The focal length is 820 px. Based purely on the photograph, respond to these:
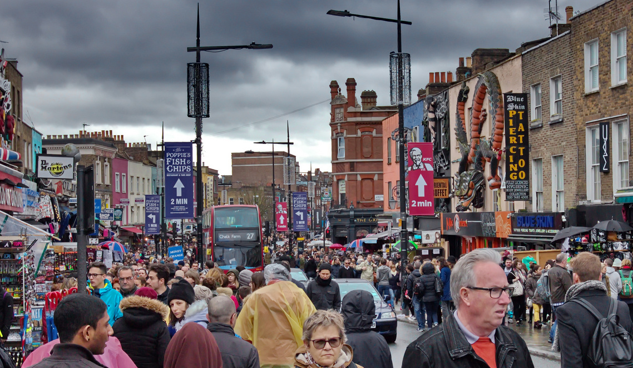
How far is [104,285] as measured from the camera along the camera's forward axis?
36.2ft

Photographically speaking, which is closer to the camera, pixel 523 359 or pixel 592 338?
pixel 523 359

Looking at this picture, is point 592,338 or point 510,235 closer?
point 592,338

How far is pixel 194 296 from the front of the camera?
862cm

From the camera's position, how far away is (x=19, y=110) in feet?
131

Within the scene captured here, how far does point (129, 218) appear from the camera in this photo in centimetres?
7659

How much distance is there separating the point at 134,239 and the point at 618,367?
64.1 meters

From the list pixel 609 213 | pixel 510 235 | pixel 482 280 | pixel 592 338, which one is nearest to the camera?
pixel 482 280

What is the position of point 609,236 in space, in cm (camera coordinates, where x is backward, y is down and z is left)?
(-2227, 145, -805)

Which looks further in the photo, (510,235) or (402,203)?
(510,235)

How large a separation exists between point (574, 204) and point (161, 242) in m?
36.8

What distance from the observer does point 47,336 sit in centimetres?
1182

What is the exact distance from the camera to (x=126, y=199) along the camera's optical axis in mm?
69057

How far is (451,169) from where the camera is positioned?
38.7 metres

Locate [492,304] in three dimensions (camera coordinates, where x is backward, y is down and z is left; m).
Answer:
(-3.87, 0.57, -0.83)

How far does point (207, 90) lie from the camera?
24.7 m

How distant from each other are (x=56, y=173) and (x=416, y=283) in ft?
62.3

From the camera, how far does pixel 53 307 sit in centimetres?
1204

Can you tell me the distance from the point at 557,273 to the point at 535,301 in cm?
910

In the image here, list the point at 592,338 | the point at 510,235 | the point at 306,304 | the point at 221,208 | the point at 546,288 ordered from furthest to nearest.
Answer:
the point at 221,208
the point at 510,235
the point at 546,288
the point at 306,304
the point at 592,338

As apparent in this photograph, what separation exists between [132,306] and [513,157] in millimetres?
24178

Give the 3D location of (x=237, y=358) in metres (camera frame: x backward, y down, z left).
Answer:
(-5.69, 1.20, 0.54)

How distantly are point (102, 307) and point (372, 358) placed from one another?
2.18m
